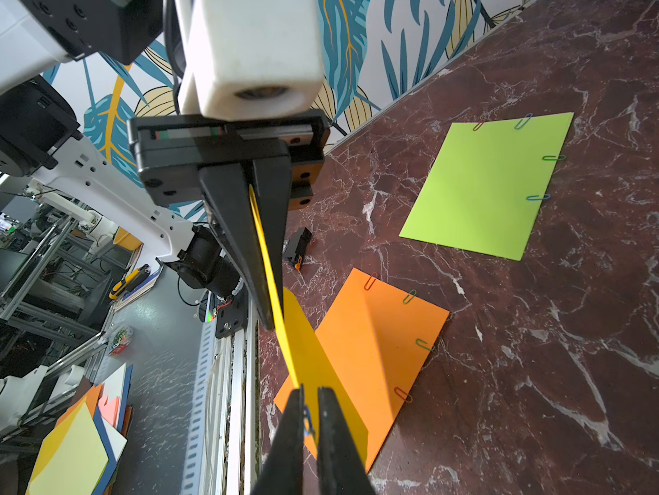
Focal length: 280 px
[request] Tell me: does a rightward step of the gripper take it away from the lime green document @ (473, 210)? True or false?
[reply] false
[request] Does forward motion of 5 inches put the gripper's fingertips on the far side of the point level with the lime green document? True or false?
[reply] false
